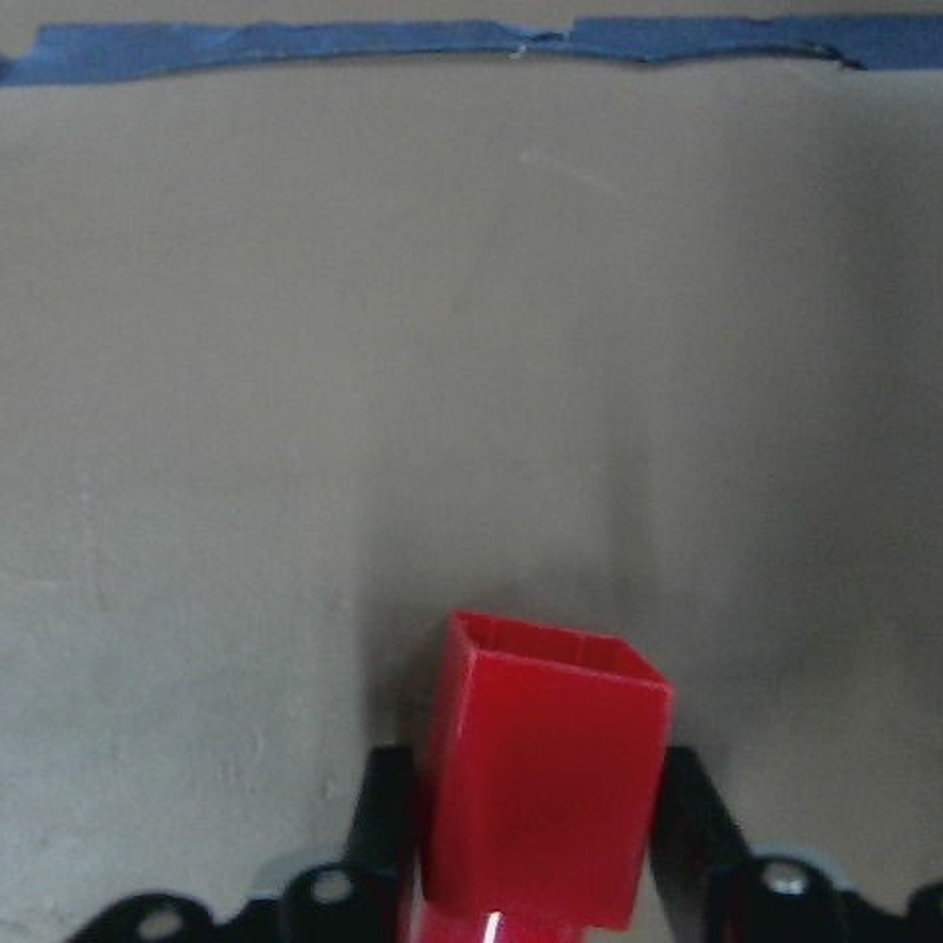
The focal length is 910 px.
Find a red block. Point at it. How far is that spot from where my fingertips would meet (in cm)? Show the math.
Where the fingertips would meet: pixel (532, 806), depth: about 16.0 cm
Red block: pixel (549, 735), depth: about 13.1 cm
Forward = object depth - fingertip depth = 13.1 - 16.0 = -2.9 cm
Right of the fingertips: about 0.0 cm
Down from the fingertips: about -2.1 cm
Straight-line distance = sqrt(forward^2 + right^2 + down^2) = sqrt((-2.9)^2 + 0.0^2 + (-2.1)^2) = 3.6 cm
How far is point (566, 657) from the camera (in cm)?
14.9
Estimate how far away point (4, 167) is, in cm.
15.1
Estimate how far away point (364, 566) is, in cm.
15.9
